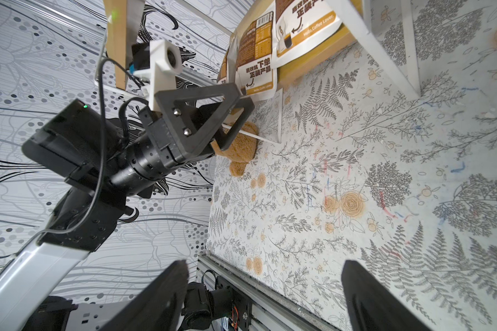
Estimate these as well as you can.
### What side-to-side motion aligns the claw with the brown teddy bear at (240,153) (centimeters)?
From here, 7.2 centimeters left.

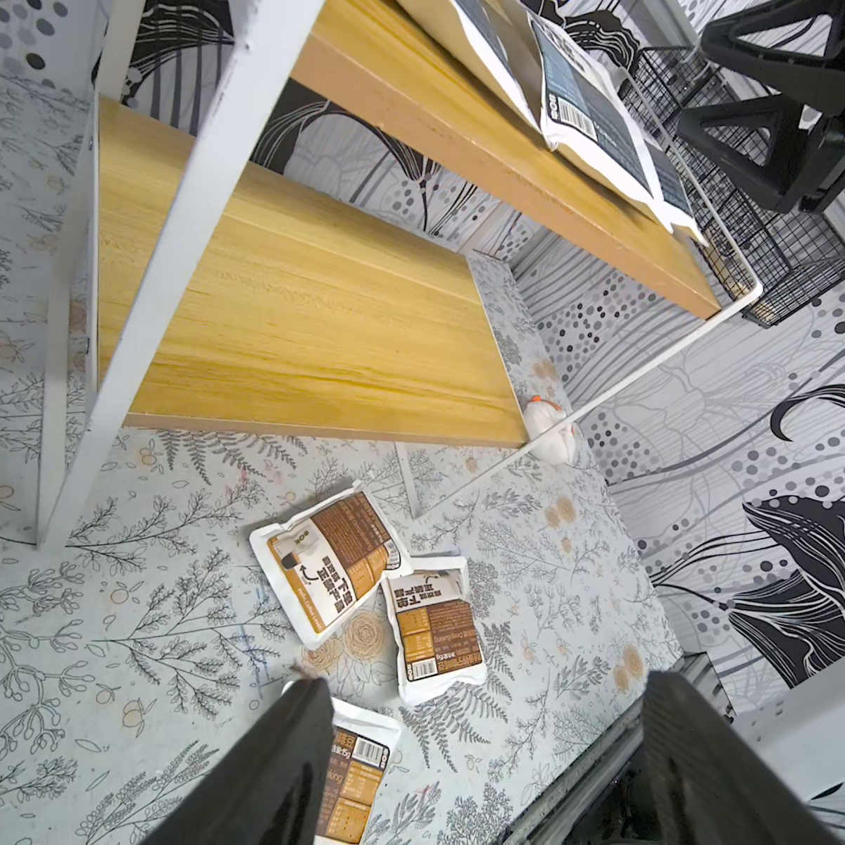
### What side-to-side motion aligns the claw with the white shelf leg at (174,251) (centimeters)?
From here, 8.8 centimeters left.

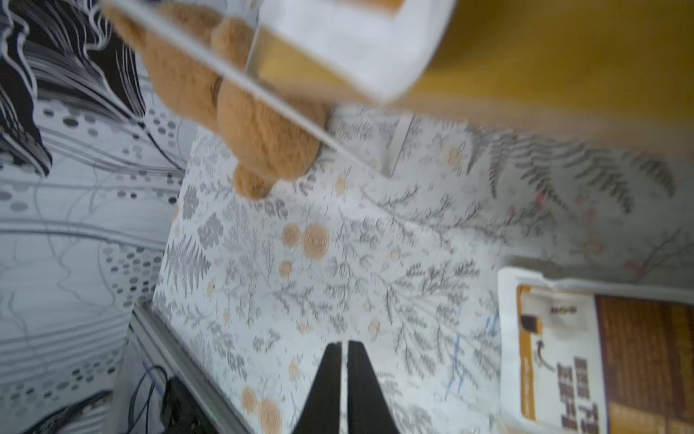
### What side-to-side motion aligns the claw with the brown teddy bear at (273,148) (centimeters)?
From here, 6.8 centimeters left.

